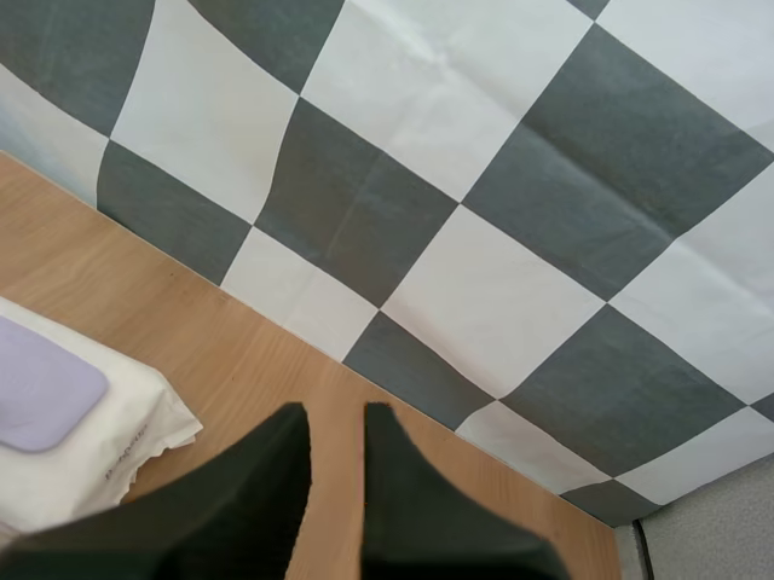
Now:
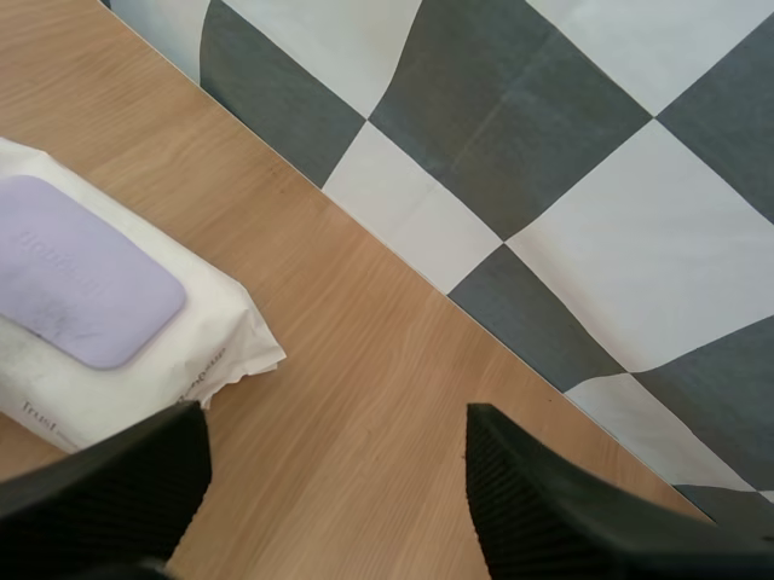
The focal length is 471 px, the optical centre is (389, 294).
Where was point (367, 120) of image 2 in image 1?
[252, 225]
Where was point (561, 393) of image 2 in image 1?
[453, 431]
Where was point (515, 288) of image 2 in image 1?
[395, 346]
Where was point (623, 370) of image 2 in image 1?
[492, 398]
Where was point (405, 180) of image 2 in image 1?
[291, 270]
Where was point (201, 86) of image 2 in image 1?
[99, 210]
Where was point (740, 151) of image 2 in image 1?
[519, 220]
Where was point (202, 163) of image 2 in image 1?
[107, 276]
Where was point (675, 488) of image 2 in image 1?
[562, 497]
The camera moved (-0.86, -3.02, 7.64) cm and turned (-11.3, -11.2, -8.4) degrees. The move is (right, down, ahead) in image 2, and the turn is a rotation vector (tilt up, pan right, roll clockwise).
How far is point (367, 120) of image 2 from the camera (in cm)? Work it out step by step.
Same point in image 1: (252, 225)
Lens distortion: small
Corrected for the turn = (252, 225) rotated by (11.3, 11.2, 8.4) degrees = (362, 117)
Disparity in x = 362 − 367 = -5 px, too small to triangulate
Depth ≈ 39.1 cm
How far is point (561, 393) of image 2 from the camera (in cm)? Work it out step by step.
Same point in image 1: (453, 431)
Lens distortion: small
Corrected for the turn = (453, 431) rotated by (11.3, 11.2, 8.4) degrees = (532, 353)
Disparity in y = 353 − 393 = -40 px
Pixels from centre = 353 − 294 = 59 px
Depth = (focal length × move down − pixels from centre × move ahead) / disparity = (471 × (-3.02) − 59 × 7.64) / (-40) = (-1422.42 − 450.76) / (-40) = -1873.18 / (-40) = 46.8 cm
